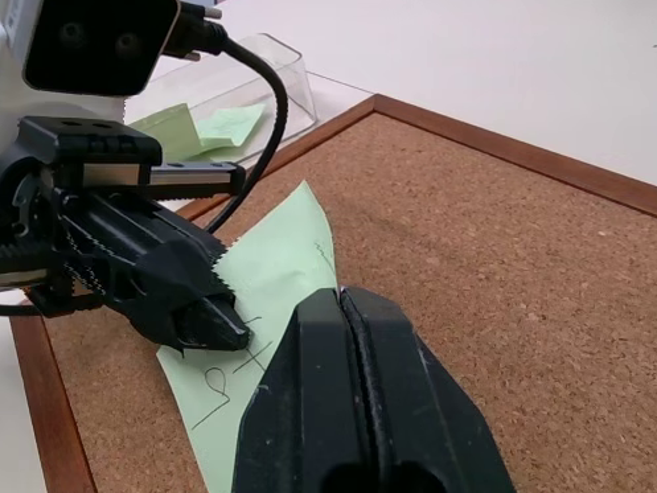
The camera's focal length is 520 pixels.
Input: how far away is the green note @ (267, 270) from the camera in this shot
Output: About 0.123 metres.
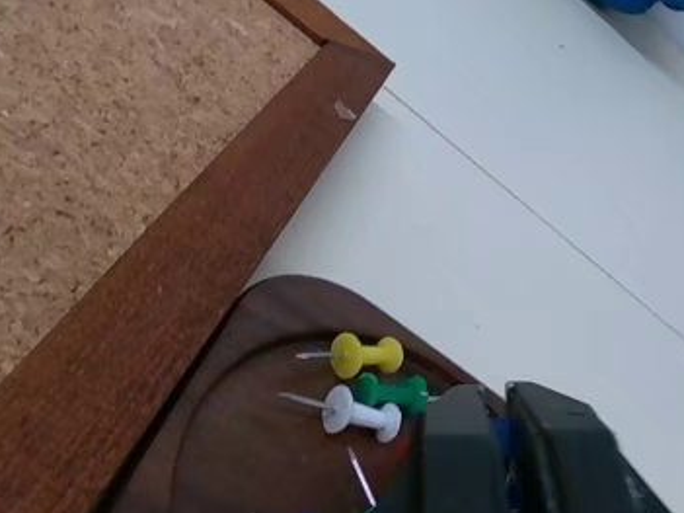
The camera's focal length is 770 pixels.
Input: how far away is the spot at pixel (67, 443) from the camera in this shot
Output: About 0.098 metres.
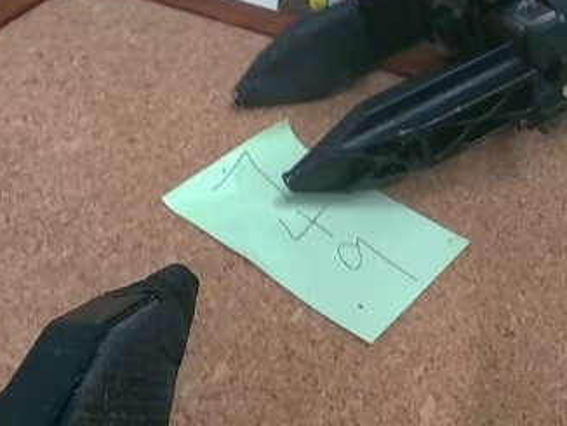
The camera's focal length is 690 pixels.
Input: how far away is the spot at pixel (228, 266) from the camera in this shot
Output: About 0.186 metres.
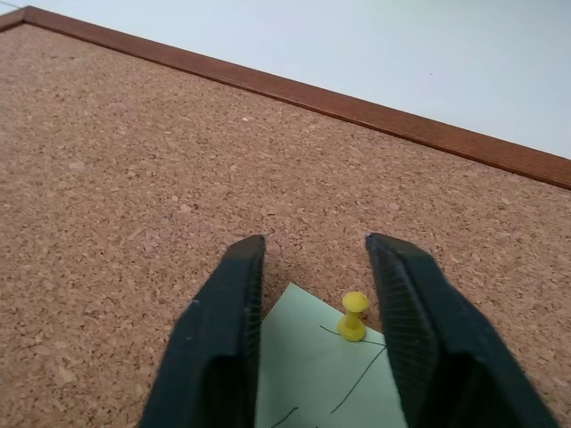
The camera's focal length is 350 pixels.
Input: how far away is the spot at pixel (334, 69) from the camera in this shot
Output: About 0.202 metres.
